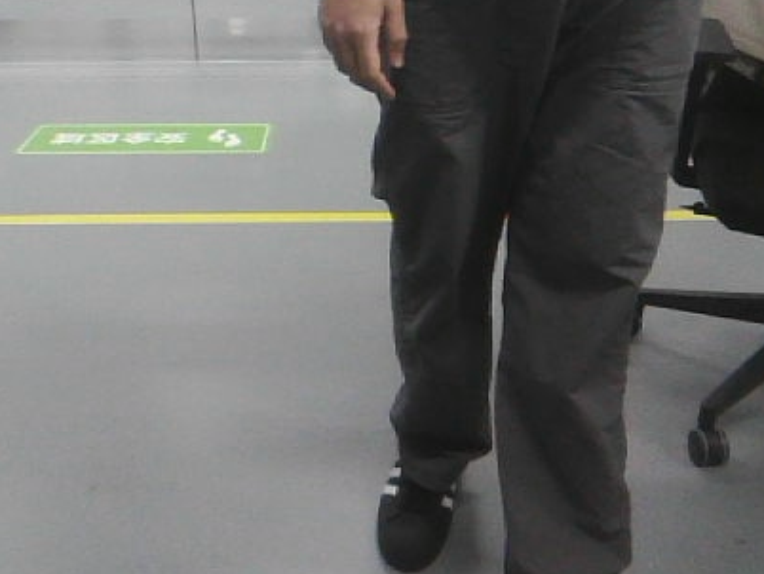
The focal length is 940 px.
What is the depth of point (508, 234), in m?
1.106
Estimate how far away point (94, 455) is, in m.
1.536
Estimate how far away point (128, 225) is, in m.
2.374
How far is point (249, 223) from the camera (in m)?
2.373
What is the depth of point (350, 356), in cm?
180.3
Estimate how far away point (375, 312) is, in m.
1.932
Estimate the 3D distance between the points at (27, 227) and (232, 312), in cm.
76.3
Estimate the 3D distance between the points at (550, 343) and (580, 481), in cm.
17.9
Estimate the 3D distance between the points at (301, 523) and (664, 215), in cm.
69.8
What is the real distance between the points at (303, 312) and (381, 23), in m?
1.093
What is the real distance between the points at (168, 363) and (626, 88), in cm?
109.4
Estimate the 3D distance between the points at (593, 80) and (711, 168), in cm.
53.7
